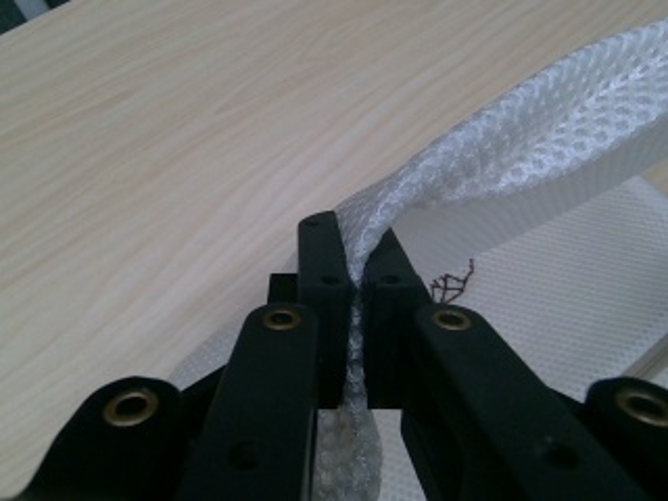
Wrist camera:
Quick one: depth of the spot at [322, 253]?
9.8 centimetres
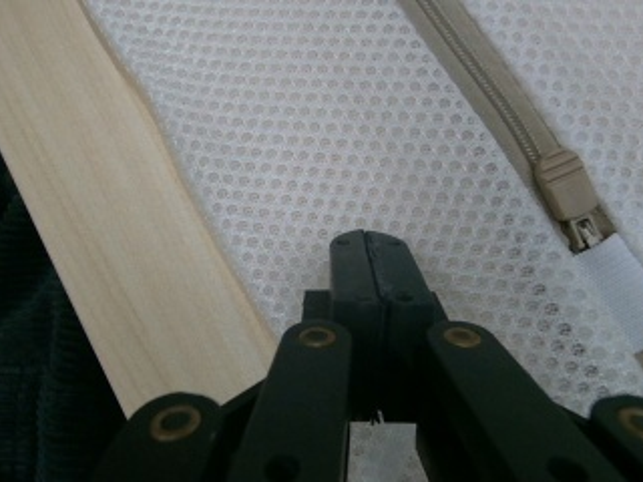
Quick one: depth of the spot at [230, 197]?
11.9 centimetres
